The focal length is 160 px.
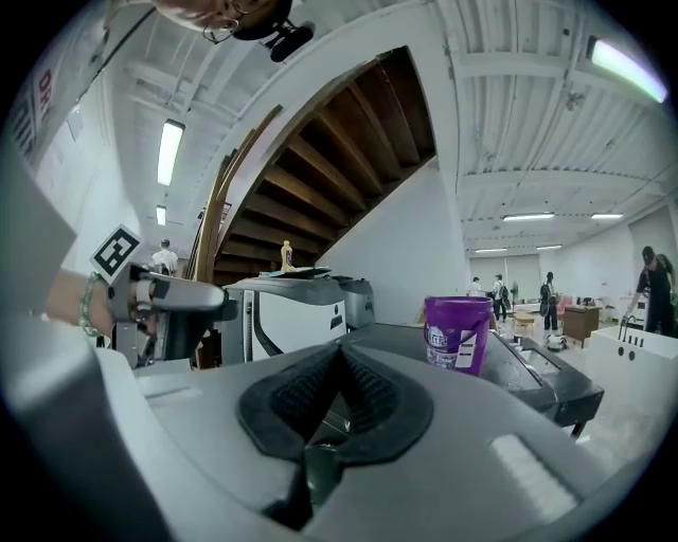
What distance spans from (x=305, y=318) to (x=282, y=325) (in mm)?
105

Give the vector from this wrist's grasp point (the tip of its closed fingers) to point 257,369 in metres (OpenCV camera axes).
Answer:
(-0.036, 0.000, -0.038)

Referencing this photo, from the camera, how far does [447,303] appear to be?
11.37 inches

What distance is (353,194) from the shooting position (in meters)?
1.57

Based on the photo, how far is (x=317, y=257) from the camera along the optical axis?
215.8cm

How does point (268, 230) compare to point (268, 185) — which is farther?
point (268, 230)

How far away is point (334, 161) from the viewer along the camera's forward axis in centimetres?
123.6

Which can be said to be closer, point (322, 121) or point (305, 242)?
point (322, 121)

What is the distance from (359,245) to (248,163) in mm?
1479

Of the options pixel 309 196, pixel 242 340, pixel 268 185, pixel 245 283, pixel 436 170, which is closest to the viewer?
pixel 242 340

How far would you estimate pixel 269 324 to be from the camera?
639 mm

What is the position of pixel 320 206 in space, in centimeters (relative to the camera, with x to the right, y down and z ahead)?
(-20.3, -57.7, 148.4)

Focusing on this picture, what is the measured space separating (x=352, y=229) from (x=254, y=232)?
3.676 ft

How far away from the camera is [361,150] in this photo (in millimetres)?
1266

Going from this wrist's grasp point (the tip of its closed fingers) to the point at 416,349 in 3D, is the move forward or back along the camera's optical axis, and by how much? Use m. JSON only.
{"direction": "forward", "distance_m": 0.337}

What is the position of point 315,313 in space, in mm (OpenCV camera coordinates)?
(-115, 207, 680)

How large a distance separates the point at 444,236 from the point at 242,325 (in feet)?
5.98

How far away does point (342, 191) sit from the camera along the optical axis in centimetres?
143.3

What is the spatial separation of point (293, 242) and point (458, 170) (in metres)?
2.14

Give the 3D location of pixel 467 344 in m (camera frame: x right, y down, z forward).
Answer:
(0.255, 0.158, 0.255)

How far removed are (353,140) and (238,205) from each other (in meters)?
1.07

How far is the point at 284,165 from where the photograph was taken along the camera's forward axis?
107.4 centimetres

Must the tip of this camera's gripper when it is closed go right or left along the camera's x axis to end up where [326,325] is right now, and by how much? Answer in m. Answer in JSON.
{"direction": "left", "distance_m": 0.062}

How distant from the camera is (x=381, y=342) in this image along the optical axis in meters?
0.53

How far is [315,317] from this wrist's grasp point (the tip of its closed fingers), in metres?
0.61

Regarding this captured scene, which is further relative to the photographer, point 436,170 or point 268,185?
point 436,170

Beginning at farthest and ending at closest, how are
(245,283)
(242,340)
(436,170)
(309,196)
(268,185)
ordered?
(436,170) → (309,196) → (268,185) → (245,283) → (242,340)
